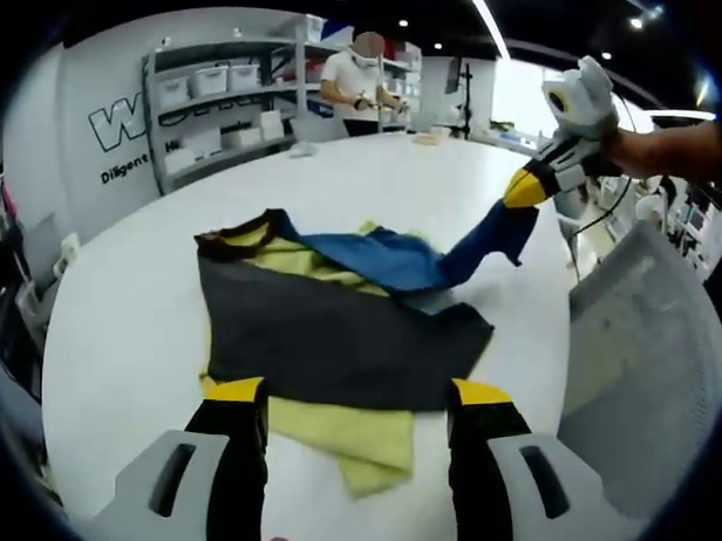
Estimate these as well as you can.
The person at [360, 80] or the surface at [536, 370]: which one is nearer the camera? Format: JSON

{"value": "surface at [536, 370]"}

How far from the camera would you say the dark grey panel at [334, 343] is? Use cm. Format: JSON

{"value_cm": 21.3}

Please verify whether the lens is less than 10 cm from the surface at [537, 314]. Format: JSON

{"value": false}

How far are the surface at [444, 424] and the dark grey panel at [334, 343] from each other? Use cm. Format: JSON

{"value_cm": 11.7}

